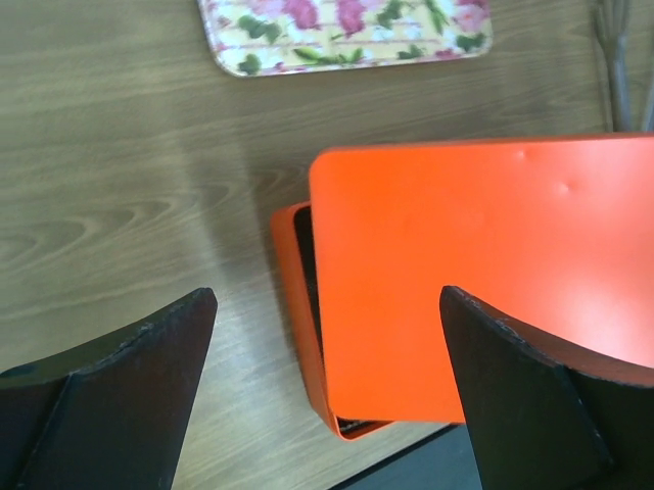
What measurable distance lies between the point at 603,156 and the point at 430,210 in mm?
98

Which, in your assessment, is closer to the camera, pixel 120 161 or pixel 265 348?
pixel 120 161

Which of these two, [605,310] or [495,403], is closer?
[495,403]

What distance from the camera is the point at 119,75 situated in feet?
1.015

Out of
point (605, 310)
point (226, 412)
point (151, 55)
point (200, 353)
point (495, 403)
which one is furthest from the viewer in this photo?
point (226, 412)

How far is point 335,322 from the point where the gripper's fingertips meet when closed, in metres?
0.119

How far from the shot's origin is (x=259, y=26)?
347mm

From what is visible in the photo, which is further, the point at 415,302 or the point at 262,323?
the point at 262,323

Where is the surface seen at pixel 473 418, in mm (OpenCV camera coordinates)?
(42, 49, 115)

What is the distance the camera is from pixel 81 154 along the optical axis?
30.1 cm

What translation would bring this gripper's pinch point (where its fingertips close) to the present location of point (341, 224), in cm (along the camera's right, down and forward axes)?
(0.9, -3.2, 9.4)

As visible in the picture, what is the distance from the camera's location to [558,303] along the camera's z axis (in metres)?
0.242

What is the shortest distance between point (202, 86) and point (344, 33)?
0.146 metres

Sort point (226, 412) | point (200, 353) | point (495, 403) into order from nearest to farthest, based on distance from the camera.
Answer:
point (495, 403) → point (200, 353) → point (226, 412)

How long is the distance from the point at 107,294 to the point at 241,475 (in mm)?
196

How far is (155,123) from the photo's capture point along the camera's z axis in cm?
32.1

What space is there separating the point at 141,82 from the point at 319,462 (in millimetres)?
372

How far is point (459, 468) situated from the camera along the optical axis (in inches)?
17.29

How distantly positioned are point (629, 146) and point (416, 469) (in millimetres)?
360

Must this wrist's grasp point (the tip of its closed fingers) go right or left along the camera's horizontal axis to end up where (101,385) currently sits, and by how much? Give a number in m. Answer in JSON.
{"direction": "left", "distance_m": 0.042}

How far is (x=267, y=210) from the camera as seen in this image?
35.6 cm

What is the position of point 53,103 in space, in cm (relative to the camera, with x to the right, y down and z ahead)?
(-20.6, -10.8, 29.4)

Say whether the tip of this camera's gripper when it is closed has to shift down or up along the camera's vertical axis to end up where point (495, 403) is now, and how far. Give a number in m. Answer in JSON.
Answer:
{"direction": "down", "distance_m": 0.022}

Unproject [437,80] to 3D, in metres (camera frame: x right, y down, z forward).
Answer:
(0.114, -0.178, 0.421)

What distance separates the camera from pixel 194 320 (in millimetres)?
127

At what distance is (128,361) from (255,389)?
29.0cm

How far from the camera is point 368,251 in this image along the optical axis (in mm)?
247
